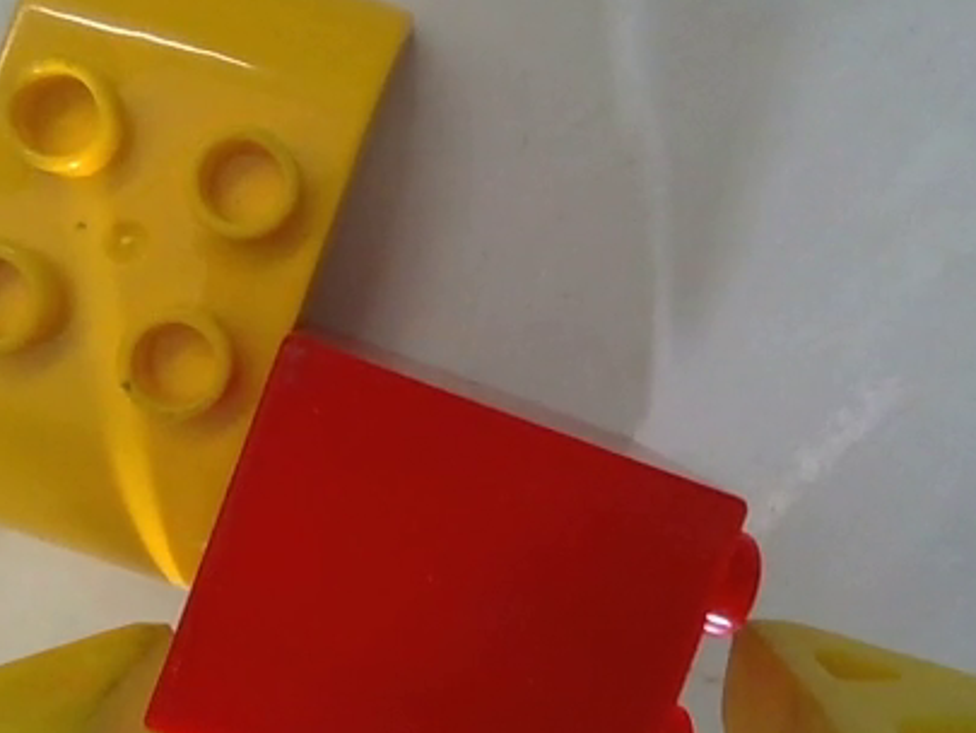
A bar sliding in from the right side of the image would reach which one last, the curved yellow lego at (128, 223) or the red lego at (451, 611)? -> the curved yellow lego
From the camera's angle, does the red lego at (451, 611) head right if it's pushed at the curved yellow lego at (128, 223)? -> no
If this image were a map with north pointing down, which of the red lego at (451, 611) or the curved yellow lego at (128, 223) would lie further north? -> the red lego
